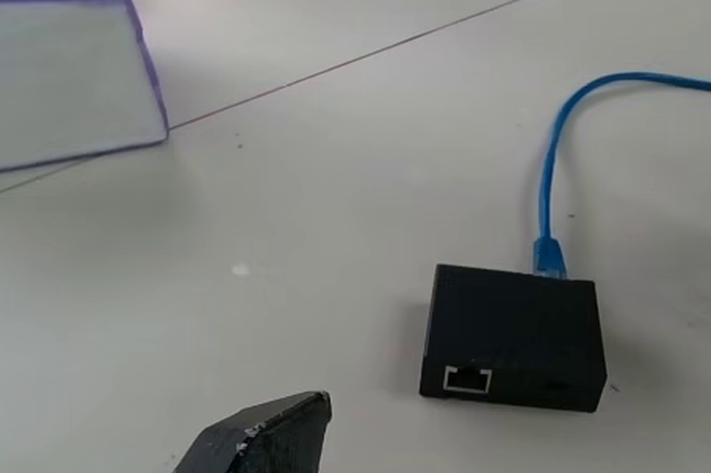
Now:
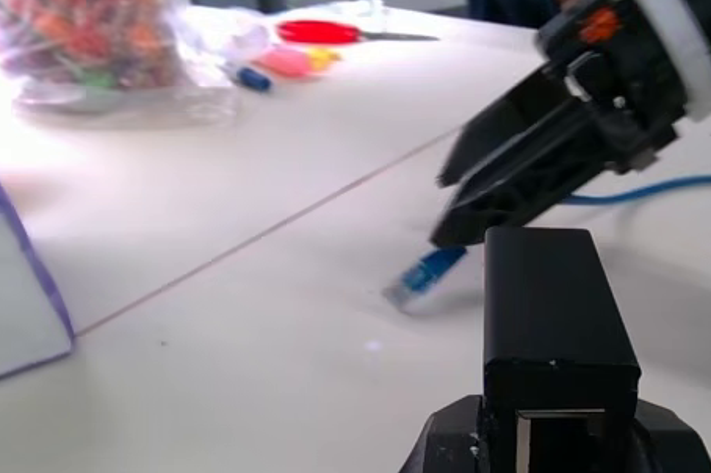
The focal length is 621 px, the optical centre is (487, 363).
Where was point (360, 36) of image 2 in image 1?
out of view
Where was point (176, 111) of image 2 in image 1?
out of view
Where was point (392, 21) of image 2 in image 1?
out of view
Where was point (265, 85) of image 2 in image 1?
out of view
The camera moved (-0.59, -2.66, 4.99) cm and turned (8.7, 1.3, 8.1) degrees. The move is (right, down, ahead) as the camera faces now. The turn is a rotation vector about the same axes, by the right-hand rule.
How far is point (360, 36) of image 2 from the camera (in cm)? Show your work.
Same point in image 1: out of view, so can't triangulate
Depth by eye ~ 66.8 cm
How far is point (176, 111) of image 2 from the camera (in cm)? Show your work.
Same point in image 1: out of view, so can't triangulate
Depth by eye ~ 44.1 cm
